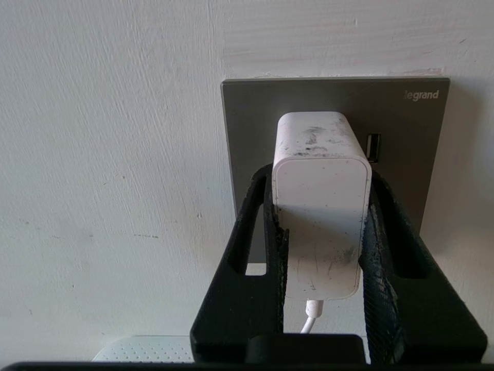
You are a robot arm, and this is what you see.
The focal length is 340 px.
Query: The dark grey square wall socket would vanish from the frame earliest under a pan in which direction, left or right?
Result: left
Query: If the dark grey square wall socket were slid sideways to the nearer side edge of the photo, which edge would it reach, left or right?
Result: right
